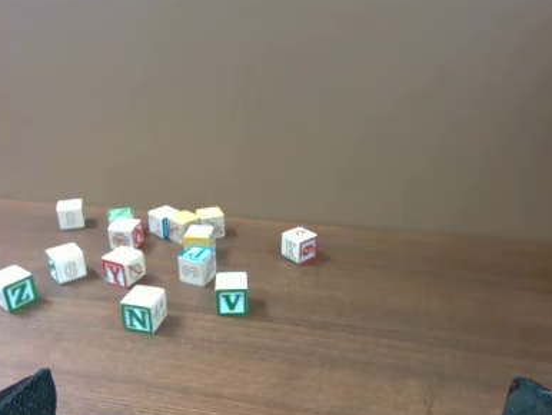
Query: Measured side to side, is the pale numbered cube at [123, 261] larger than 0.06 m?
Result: no
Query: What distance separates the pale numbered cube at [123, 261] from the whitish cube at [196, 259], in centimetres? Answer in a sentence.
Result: In the real scene, the pale numbered cube at [123, 261] and the whitish cube at [196, 259] are separated by 7 cm, point to point.
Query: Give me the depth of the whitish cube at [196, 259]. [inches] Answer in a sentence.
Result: The camera is separated from the whitish cube at [196, 259] by 19 in.
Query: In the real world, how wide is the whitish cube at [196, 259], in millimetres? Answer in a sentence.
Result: The span of the whitish cube at [196, 259] from edge to edge is 37 mm.
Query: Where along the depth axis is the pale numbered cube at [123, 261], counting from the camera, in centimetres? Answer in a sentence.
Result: From the lens, the pale numbered cube at [123, 261] is about 48 cm away.
